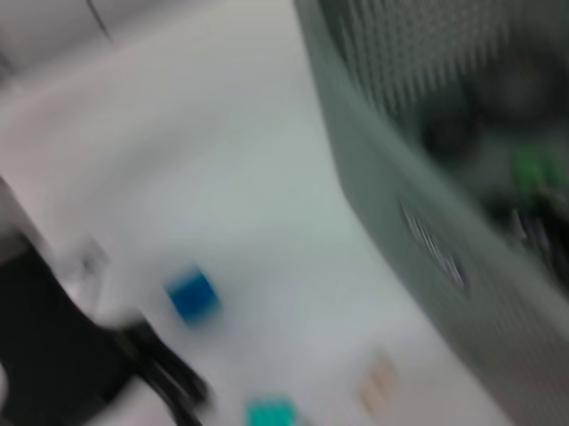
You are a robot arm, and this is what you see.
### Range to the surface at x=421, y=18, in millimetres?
That's 412 mm.

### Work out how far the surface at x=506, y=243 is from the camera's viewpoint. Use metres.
0.25 m, roughly.

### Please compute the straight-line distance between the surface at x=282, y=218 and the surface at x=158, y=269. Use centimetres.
12 cm

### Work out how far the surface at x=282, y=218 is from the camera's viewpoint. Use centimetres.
It's about 48 cm away.

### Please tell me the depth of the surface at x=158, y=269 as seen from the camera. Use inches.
19 in from the camera.

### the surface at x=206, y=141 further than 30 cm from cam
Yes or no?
Yes.

